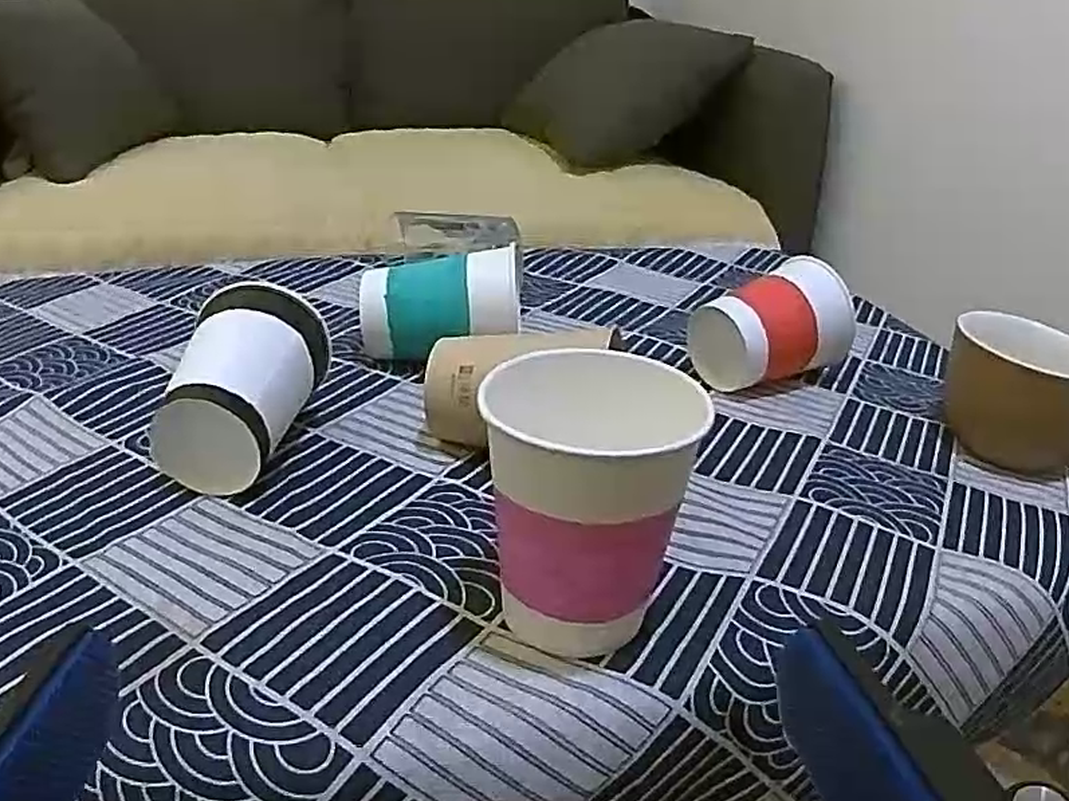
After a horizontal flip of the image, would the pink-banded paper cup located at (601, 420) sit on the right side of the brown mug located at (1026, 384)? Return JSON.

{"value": "yes"}

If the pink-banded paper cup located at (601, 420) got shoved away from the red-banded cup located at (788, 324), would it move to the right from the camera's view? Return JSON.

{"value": "no"}

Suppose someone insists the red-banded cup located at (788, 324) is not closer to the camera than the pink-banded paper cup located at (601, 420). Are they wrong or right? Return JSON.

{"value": "right"}

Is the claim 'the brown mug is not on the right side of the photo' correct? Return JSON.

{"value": "no"}

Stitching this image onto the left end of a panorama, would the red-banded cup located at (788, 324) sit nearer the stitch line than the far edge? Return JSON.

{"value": "yes"}

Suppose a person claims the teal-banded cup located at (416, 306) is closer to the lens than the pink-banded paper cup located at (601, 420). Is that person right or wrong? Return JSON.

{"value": "wrong"}

